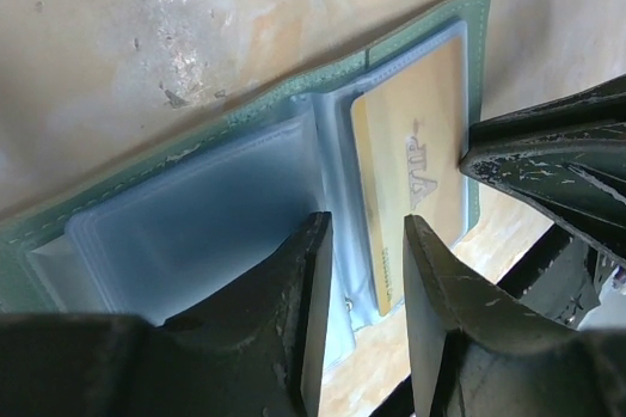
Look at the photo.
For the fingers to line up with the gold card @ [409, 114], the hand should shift 1.4 cm right.
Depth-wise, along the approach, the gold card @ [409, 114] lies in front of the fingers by 3.3 cm.
